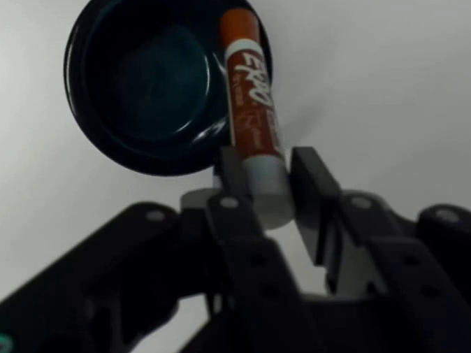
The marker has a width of 1.7 cm.
